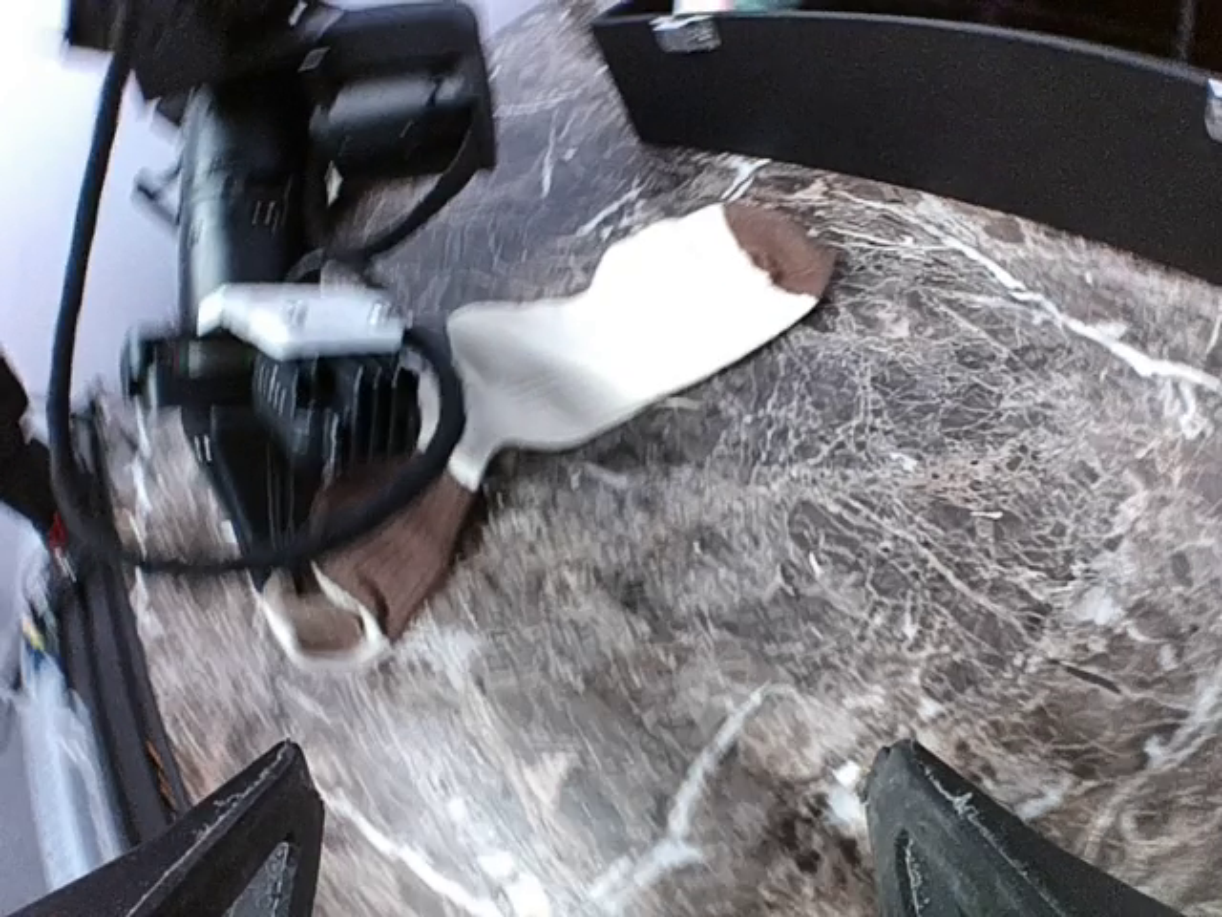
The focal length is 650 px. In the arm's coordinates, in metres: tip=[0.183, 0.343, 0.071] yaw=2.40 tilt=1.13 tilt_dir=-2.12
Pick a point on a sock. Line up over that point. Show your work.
Sock: pixel (701, 287)
Going straight down, the gripper lands at: (698, 821)
Gap right in the picture ≈ 0.021 m
Gap up in the picture ≈ 0.182 m
Picture right, in the arm's axes = (cos(yaw), sin(yaw)) = (cos(2.40), sin(2.40)) = (-0.737, 0.675)
Picture up, in the arm's axes = (-sin(yaw), cos(yaw)) = (-0.675, -0.737)
Move = gap right × picture right + gap up × picture up = 0.021 × (-0.737, 0.675) + 0.182 × (-0.675, -0.737) = (-0.138, -0.120) m
New position = tip + move = (0.183, 0.343) + (-0.138, -0.120) = (0.045, 0.223) m
Distance to move = √((-0.138)² + (-0.120)²) = 0.183 m
Lined up before moving (within 0.02 m)? 0.183 ≥ 0.02, so no
